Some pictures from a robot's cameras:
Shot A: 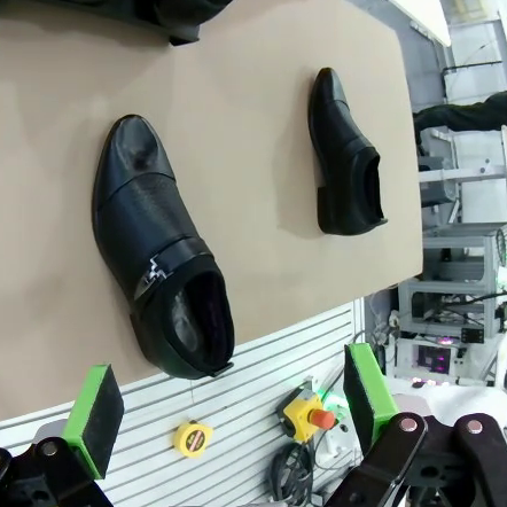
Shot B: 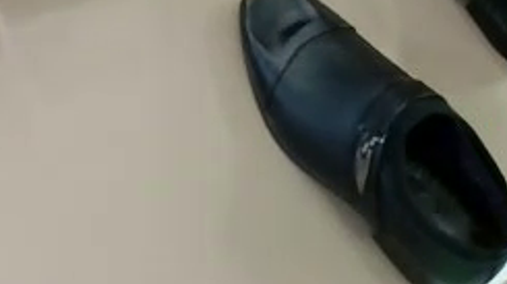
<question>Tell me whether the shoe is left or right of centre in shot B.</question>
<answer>right</answer>
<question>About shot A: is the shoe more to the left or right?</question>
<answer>left</answer>
